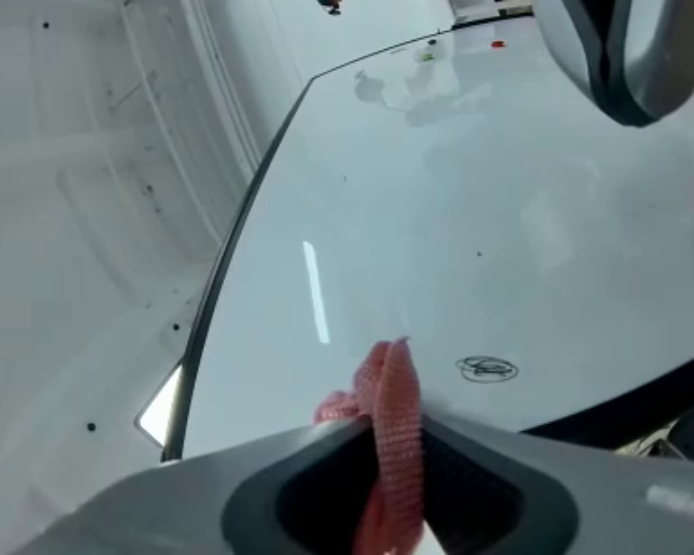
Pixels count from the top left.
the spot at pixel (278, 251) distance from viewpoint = 0.29 m
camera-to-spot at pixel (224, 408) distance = 0.20 m
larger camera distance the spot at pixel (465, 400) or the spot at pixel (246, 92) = the spot at pixel (246, 92)
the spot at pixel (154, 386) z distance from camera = 1.86 m
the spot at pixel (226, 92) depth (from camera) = 2.05 m
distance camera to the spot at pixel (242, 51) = 2.19 m
